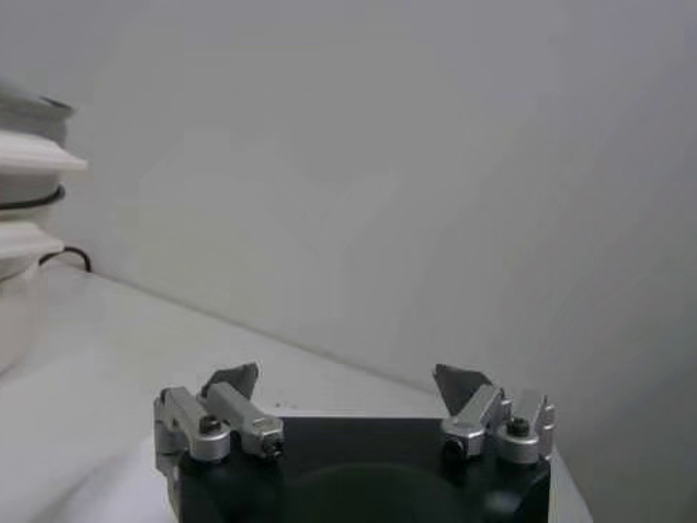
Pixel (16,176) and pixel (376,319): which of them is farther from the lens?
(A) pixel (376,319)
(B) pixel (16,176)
A
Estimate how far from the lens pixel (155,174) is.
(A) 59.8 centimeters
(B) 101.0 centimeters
A
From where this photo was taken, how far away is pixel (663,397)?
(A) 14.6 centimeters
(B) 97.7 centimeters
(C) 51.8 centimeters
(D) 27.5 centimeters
C
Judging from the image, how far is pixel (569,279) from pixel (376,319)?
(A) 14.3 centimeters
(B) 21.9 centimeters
B
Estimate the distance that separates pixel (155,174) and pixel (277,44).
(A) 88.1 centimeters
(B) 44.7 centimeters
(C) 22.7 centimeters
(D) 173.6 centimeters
C
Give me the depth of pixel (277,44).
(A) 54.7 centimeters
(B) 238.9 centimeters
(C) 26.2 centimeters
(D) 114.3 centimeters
A
